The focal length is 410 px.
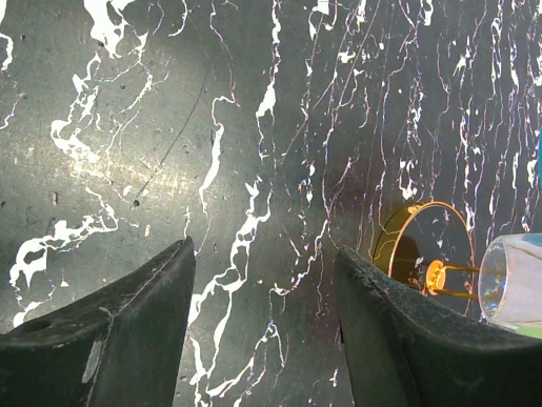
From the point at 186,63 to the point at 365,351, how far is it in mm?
233

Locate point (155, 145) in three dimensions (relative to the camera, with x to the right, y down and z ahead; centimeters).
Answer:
(-7.4, -3.7, 26.4)

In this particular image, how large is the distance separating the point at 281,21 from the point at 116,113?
0.507ft

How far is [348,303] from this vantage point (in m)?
0.120

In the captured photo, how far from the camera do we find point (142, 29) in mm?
257

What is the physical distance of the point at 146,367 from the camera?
9.4 centimetres

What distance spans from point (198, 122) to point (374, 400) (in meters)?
0.226

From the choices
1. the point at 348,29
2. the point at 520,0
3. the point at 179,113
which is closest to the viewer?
the point at 179,113

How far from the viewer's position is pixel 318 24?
34.7 centimetres

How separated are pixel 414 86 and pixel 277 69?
18.1 cm

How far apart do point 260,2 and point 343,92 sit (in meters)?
0.106

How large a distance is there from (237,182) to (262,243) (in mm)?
51

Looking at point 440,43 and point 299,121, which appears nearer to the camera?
point 299,121

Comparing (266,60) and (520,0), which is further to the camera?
(520,0)

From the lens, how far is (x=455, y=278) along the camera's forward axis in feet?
1.532

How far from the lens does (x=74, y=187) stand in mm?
235

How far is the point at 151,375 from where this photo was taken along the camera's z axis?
9.8 centimetres

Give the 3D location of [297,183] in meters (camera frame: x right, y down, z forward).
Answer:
(0.021, -0.016, 0.336)

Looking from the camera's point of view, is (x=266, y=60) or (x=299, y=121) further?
(x=299, y=121)

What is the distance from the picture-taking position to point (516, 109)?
57.5cm

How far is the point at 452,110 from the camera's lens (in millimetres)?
474

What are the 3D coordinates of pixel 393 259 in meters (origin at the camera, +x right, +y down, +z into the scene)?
(0.120, 0.055, 0.407)

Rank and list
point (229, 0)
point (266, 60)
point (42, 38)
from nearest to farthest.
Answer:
1. point (42, 38)
2. point (229, 0)
3. point (266, 60)
